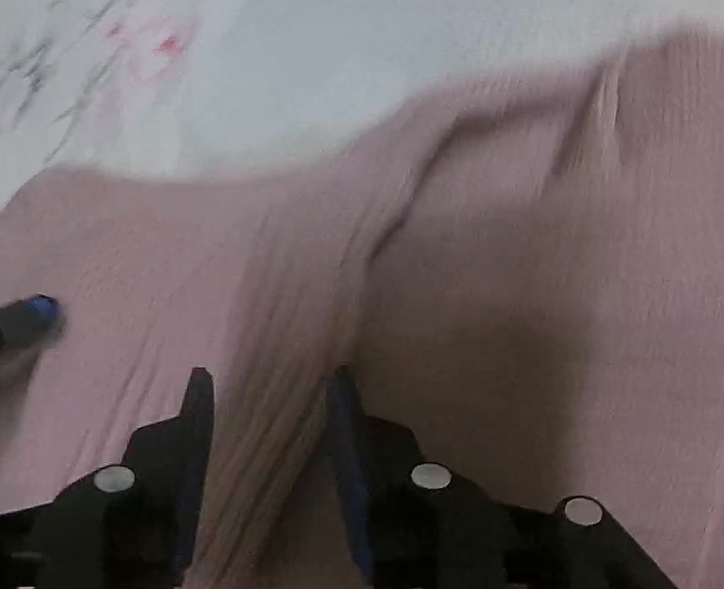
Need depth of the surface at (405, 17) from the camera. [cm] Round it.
17 cm
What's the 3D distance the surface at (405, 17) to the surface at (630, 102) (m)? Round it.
0.09 m
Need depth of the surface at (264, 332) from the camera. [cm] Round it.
16 cm
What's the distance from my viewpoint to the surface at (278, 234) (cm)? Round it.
16 cm
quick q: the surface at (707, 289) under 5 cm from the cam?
no
